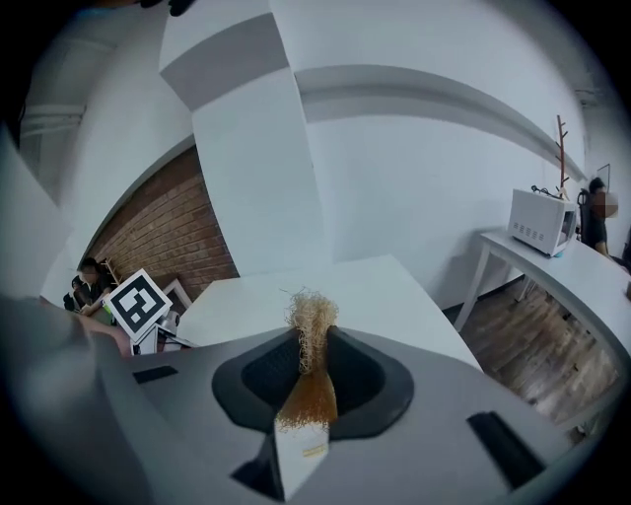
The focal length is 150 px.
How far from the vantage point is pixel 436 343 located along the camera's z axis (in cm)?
21.0

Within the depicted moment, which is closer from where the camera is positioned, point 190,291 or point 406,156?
point 406,156

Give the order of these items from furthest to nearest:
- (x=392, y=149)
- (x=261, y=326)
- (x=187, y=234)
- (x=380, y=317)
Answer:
(x=187, y=234) → (x=392, y=149) → (x=261, y=326) → (x=380, y=317)

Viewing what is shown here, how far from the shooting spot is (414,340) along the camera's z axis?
23.3cm

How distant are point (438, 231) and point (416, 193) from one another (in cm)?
26.1

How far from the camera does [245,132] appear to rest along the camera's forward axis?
1.250 feet

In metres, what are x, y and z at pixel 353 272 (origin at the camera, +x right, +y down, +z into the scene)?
(0.123, 0.066, 0.483)

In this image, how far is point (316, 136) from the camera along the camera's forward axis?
52.8cm

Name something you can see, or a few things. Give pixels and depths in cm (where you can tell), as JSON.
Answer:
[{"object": "scrubber", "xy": [311, 331], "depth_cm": 9.2}, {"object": "microwave", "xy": [538, 222]}]

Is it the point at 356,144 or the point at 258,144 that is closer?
the point at 258,144

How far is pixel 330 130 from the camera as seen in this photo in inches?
20.30

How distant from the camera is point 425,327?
9.77 inches

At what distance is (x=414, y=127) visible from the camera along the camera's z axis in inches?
18.96

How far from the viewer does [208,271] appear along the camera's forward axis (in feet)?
2.723

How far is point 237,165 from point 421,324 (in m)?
0.684

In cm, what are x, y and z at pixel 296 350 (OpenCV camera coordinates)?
(-1.4, 6.7, 9.0)

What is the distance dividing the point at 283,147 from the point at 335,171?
0.857ft

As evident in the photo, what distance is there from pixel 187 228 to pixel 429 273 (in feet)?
4.882
